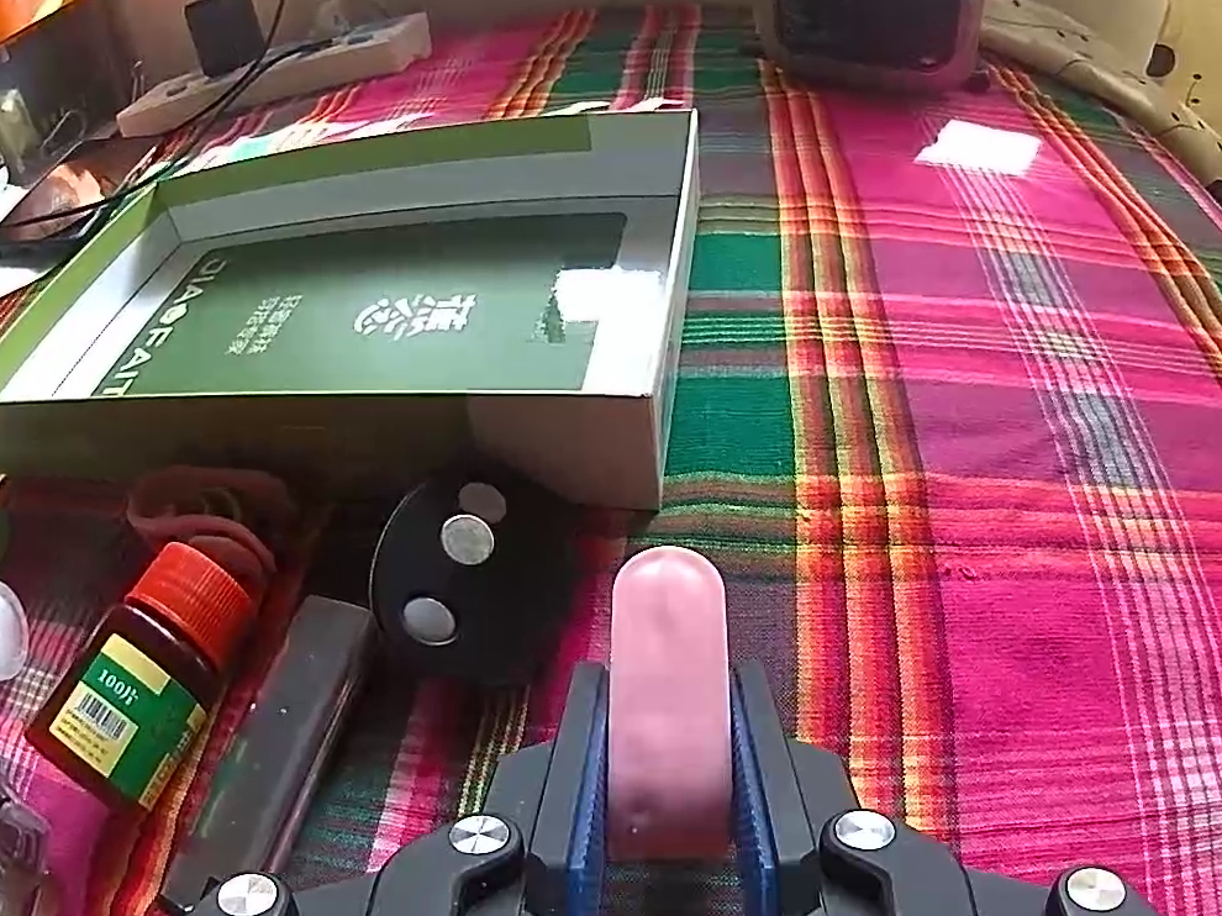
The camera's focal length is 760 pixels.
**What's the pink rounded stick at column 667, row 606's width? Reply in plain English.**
Edge to edge, the pink rounded stick at column 667, row 606 spans 1.8 cm.

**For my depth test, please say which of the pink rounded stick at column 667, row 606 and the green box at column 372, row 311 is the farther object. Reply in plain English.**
As for the pink rounded stick at column 667, row 606 and the green box at column 372, row 311, the farther away is the green box.

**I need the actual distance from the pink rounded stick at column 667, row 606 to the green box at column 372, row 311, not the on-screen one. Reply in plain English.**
The pink rounded stick at column 667, row 606 and the green box at column 372, row 311 are 16.7 cm apart.

